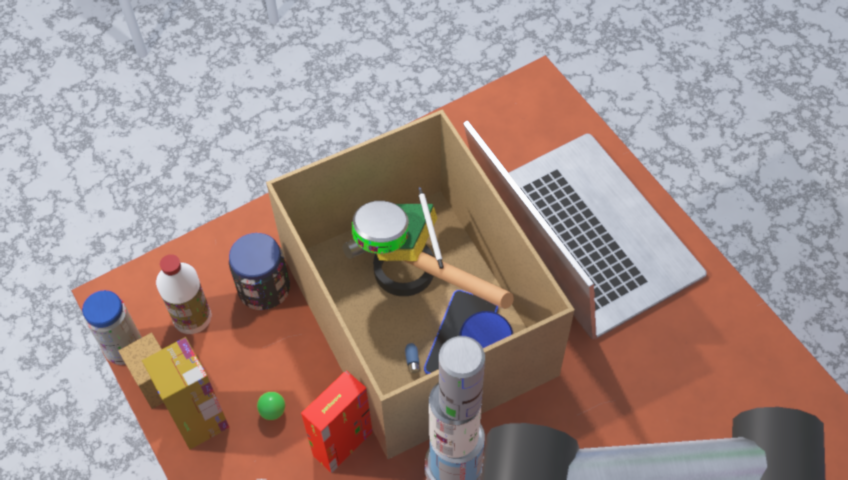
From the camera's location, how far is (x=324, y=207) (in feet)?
5.809

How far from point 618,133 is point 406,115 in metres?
0.566

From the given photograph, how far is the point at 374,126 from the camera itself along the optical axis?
2.924 metres

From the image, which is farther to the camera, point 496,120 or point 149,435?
point 496,120

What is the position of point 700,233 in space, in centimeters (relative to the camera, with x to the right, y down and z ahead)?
(46.8, -1.1, 185.3)

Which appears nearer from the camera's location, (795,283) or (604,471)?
(604,471)

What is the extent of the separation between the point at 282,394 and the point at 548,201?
55.7 cm

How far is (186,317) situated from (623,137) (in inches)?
60.30

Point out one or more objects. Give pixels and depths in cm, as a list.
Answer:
- jar (110, 324): 162.8 cm
- ball (271, 405): 165.5 cm

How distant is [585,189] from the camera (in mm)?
1889

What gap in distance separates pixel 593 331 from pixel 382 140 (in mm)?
444

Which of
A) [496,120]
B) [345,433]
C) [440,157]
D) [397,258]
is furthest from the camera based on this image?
[496,120]

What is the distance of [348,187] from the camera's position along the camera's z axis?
1.758m

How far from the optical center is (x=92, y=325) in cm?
162.8

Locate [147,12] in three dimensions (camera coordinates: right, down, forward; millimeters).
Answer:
(-795, -654, 3150)

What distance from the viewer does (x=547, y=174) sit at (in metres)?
1.905

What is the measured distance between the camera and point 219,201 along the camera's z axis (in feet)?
9.199

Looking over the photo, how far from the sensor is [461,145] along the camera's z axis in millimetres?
1685
